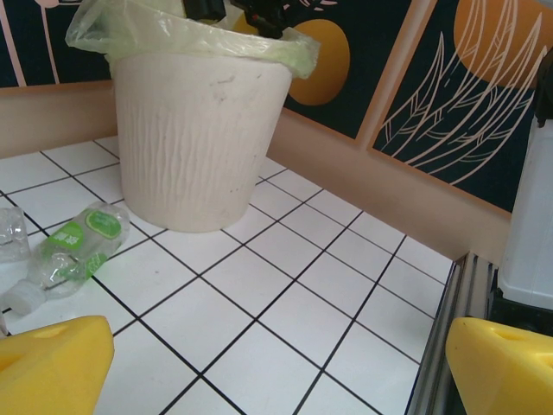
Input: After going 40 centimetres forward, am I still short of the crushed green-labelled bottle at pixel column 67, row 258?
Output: Nope.
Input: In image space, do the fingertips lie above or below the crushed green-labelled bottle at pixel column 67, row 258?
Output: Below.
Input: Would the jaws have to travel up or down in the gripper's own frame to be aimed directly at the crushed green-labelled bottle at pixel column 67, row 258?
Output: Down.
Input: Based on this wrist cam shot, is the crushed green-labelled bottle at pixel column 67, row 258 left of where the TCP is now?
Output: Yep.
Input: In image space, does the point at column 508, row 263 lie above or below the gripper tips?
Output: Above.
